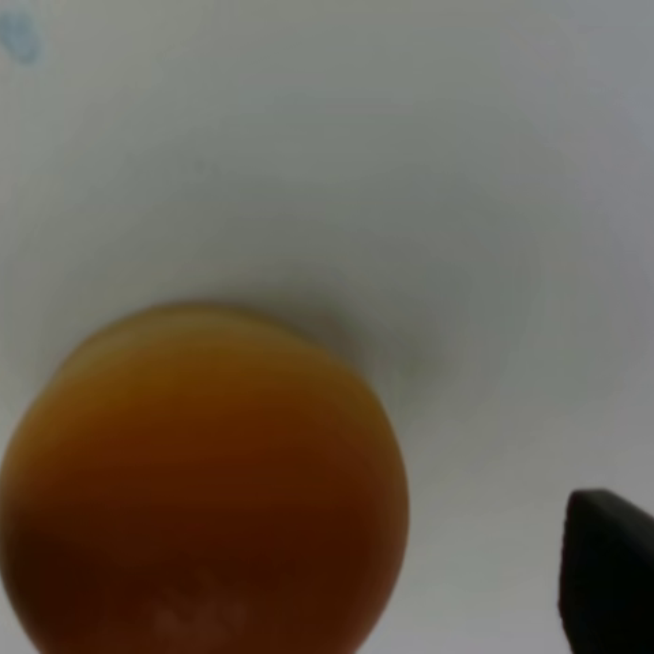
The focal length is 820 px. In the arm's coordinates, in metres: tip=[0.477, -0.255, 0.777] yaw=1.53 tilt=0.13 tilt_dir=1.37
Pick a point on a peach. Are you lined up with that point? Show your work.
Peach: pixel (200, 477)
Where the gripper would land: (269, 539)
Gap right in the image ≈ -0.009 m
Gap up in the image ≈ 0.008 m
Image right, in the arm's axes = (cos(yaw), sin(yaw)) = (cos(1.53), sin(1.53)) = (0.041, 0.999)
Image up, in the arm's axes = (-sin(yaw), cos(yaw)) = (-0.999, 0.041)
Move = gap right * image right + gap up * image up = -0.009 * (0.041, 0.999) + 0.008 * (-0.999, 0.041) = (-0.008, -0.009) m
Target = tip + move = (0.477, -0.255) + (-0.008, -0.009) = (0.469, -0.264) m
Distance to move = sqrt((-0.008)^2 + (-0.009)^2) = 0.012 m
Lined up (within 0.02 m)? 0.012 < 0.02, so yes
